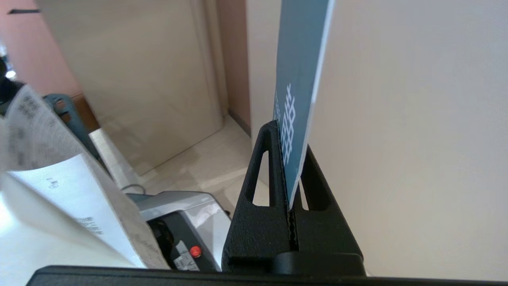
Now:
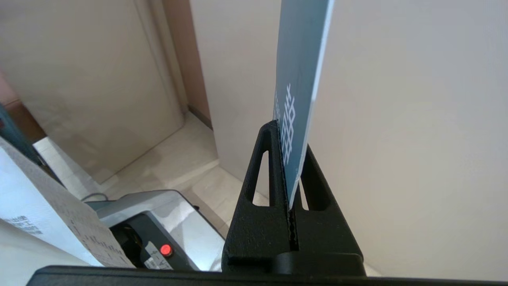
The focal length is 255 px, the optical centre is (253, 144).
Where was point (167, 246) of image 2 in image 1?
[197, 248]
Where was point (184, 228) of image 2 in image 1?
[214, 231]
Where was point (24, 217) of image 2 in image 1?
[91, 218]
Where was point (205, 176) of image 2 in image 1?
[237, 181]
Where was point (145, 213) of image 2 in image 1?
[179, 212]
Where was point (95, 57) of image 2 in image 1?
[150, 58]
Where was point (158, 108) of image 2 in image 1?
[200, 110]
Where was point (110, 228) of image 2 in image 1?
[147, 223]
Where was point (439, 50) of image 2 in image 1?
out of view
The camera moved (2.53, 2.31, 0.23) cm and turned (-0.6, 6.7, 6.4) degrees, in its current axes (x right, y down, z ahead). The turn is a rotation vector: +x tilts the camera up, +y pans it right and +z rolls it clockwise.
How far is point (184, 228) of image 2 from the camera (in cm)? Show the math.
In image 1: (214, 231)
Lens distortion: small
Corrected for the turn = (214, 231) rotated by (0.6, -6.7, -6.4) degrees = (193, 236)
Parallax in x = 193 - 184 = 9 px, too small to triangulate
Depth by eye ≈ 67.2 cm
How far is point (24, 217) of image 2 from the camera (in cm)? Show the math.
In image 1: (91, 218)
Lens distortion: small
Corrected for the turn = (91, 218) rotated by (0.6, -6.7, -6.4) degrees = (57, 242)
Parallax in x = 57 - 24 = 33 px
Pixels from centre = 57 - 253 = -196 px
Depth = (focal length × move right - pixels from centre × move ahead) / parallax = (255 × 2.53 - (-196) × 0.23) / 33 = (645.15 - (-45.08)) / 33 = 690.23 / 33 = 20.9 cm
